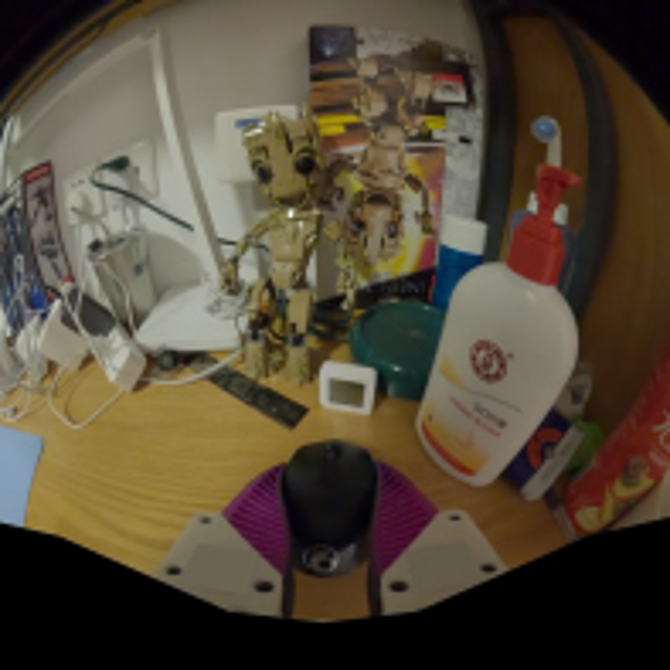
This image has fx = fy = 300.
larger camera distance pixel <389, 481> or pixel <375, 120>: Pixel <375, 120>
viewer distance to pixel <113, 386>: 0.258 m
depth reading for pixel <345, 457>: 0.138 m
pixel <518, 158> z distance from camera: 0.273 m
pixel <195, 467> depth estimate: 0.194 m
